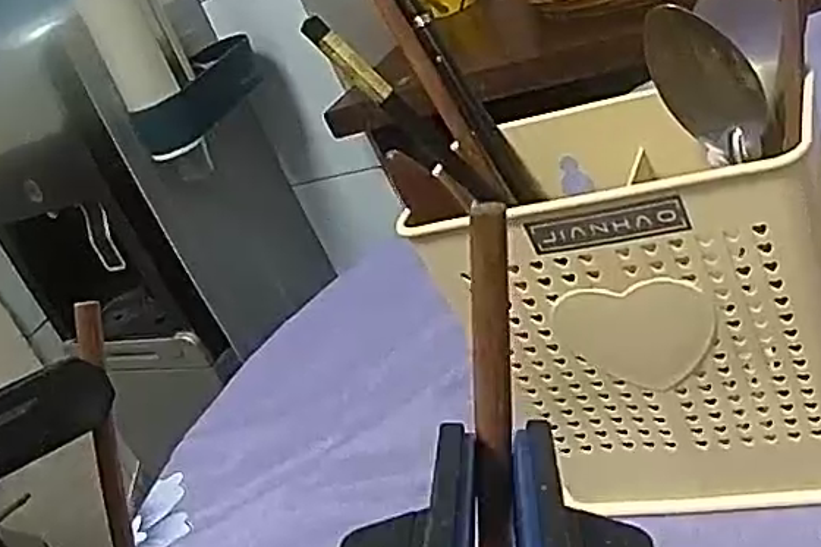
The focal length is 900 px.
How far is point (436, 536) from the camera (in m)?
0.095
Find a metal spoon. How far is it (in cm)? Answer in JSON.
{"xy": [704, 78], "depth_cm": 28.9}
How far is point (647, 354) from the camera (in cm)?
30.4
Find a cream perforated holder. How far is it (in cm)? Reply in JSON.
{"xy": [688, 357], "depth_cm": 30.0}
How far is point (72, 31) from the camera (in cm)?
95.5
